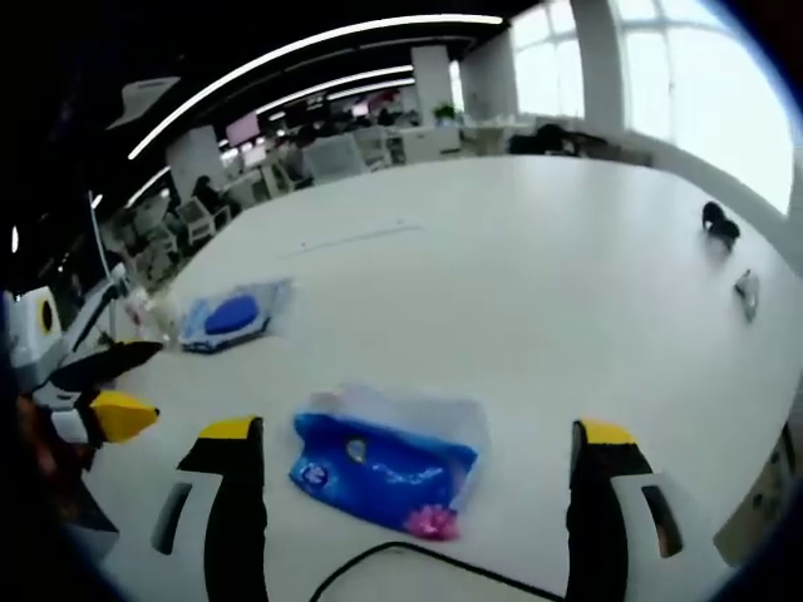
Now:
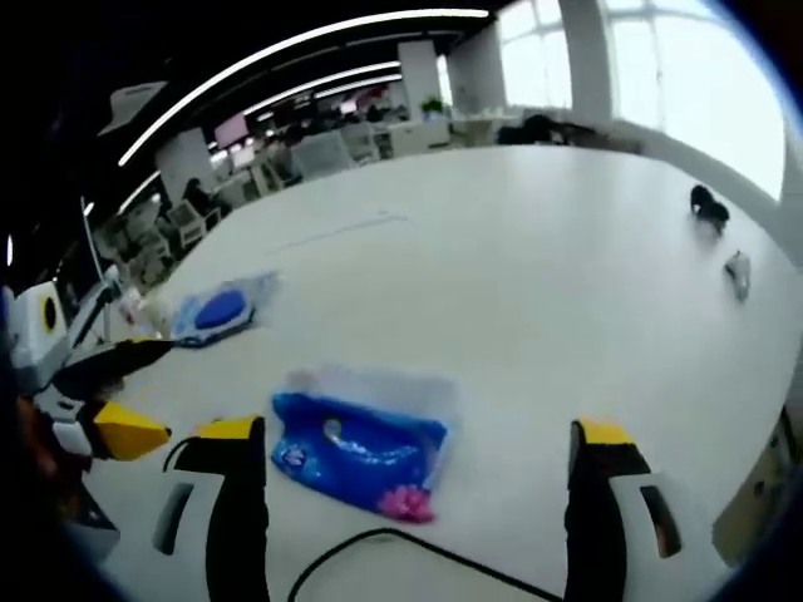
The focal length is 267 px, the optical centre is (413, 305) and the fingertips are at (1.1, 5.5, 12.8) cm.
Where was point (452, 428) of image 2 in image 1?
[482, 452]
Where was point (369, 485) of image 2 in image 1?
[394, 505]
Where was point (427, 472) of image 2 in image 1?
[453, 492]
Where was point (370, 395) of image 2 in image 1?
[396, 417]
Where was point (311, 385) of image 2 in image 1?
[337, 407]
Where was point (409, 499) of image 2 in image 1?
[435, 519]
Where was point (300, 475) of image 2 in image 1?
[320, 494]
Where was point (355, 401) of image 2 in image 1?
[381, 423]
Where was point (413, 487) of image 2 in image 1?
[439, 507]
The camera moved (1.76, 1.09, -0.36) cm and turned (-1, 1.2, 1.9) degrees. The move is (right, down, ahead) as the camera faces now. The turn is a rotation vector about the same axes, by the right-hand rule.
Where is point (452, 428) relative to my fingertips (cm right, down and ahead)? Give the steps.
In image 1: (482, 452)
Lens distortion: too large to triangulate
Depth by eye ≈ 18.1 cm
Right of the camera ≈ 2.8 cm
Down from the camera ≈ 9.1 cm
From the fingertips = (right, down, depth) - fingertips = (2.8, 9.1, 18.1) - (1.1, 5.5, 12.8) = (1.7, 3.6, 5.3) cm
Between the fingers? no
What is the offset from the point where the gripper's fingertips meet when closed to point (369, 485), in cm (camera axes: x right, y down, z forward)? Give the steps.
In image 1: (394, 505)
Lens distortion: too large to triangulate
Depth by eye ≈ 14.4 cm
Right of the camera ≈ -2.9 cm
Down from the camera ≈ 11.9 cm
From the fingertips = (right, down, depth) - fingertips = (-2.9, 11.9, 14.4) - (1.1, 5.5, 12.8) = (-4.0, 6.4, 1.6) cm
Between the fingers? no
